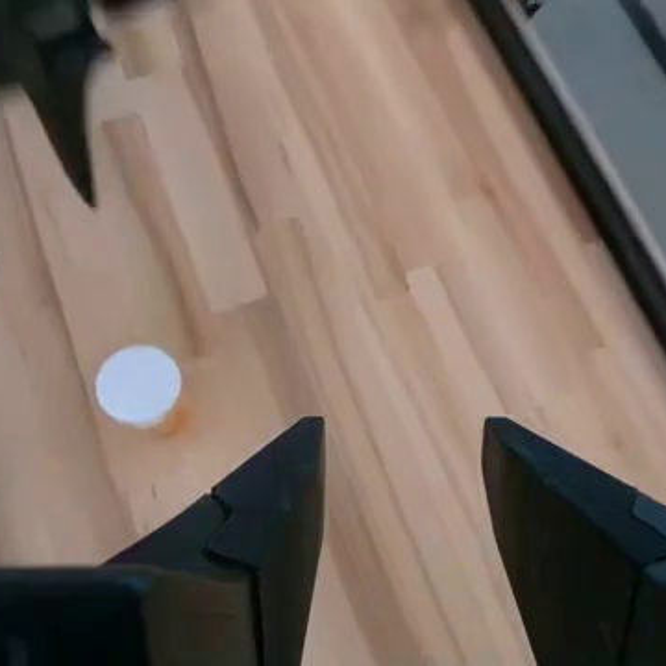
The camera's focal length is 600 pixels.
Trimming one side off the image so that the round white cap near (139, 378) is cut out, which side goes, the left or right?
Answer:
left
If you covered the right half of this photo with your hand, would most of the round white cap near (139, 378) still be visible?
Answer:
yes
